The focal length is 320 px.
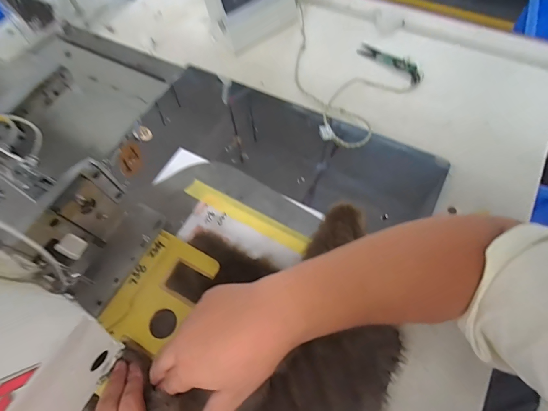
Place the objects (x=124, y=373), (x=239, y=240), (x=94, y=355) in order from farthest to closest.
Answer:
(x=239, y=240) → (x=124, y=373) → (x=94, y=355)

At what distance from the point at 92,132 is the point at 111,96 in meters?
0.082

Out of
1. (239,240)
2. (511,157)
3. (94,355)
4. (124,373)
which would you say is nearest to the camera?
(94,355)

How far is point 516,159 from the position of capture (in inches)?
18.42

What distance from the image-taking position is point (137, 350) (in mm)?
338

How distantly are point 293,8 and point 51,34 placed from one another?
0.484 metres

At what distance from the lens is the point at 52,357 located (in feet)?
0.623

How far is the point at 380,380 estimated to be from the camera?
0.326m

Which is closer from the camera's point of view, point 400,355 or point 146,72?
point 400,355

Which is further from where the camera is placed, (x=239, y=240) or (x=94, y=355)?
(x=239, y=240)

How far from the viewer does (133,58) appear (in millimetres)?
590

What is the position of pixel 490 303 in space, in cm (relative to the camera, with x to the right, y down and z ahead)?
(18.8, 8.5, 28.3)

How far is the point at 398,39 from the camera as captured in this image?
0.578 meters

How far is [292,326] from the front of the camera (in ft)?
0.849

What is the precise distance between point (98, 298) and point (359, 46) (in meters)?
0.571

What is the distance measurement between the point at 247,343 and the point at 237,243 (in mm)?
166

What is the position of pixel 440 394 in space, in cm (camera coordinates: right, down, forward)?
(18.1, 20.6, 35.2)

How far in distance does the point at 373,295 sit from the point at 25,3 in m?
0.921

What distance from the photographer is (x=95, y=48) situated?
0.602 metres

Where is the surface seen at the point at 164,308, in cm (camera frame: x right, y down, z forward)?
(-12.8, 12.0, 36.6)

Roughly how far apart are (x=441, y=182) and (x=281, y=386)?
0.327 meters

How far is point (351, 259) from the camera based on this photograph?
0.934 ft

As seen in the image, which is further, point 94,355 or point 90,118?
point 90,118
